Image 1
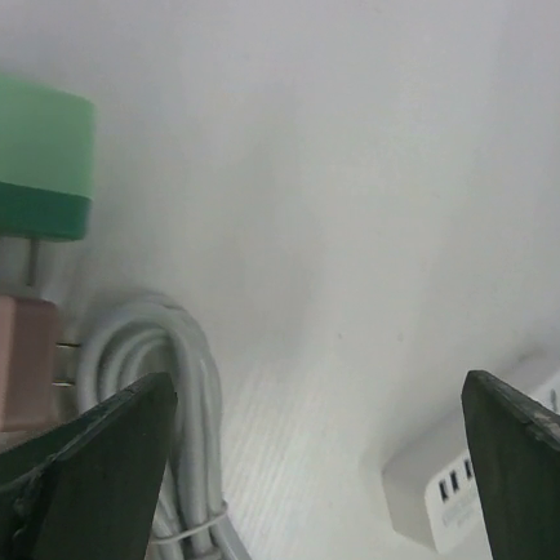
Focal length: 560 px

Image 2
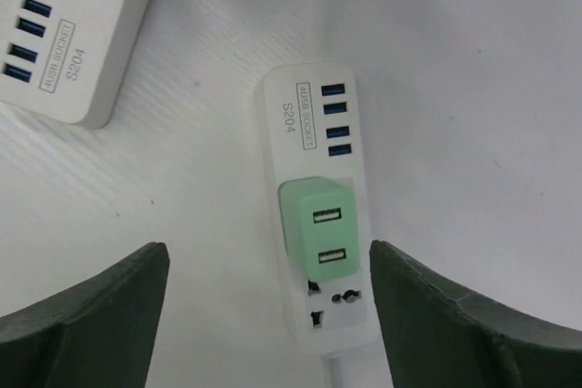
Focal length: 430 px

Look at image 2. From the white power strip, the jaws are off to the right as seen in the photo.
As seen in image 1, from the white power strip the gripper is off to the left.
